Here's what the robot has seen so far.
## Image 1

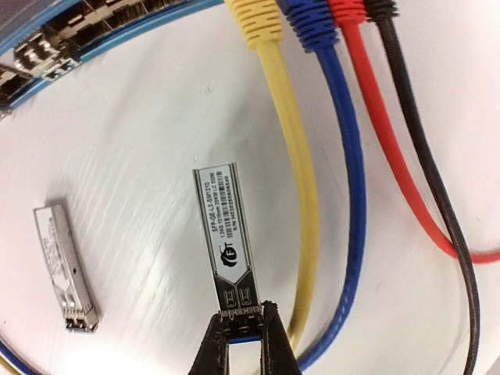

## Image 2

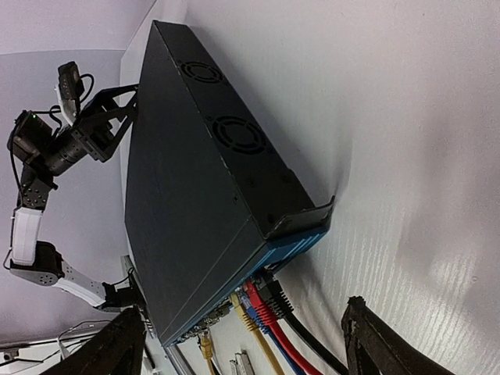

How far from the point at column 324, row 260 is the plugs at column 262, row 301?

My estimate is 4.5 cm.

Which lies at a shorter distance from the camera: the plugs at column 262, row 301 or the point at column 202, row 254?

Going with the plugs at column 262, row 301.

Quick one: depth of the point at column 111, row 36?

Approximately 65.5 cm.

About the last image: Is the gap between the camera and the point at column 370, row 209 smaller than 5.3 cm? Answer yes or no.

no

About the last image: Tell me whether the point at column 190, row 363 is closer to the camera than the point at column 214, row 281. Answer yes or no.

no

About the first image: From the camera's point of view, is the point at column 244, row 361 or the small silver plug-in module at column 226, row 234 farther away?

The point at column 244, row 361 is further away.

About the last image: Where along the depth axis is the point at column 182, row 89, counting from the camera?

Looks like 19.3 cm.

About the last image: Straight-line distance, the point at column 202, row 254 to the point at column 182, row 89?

Around 12.5 cm, point to point.

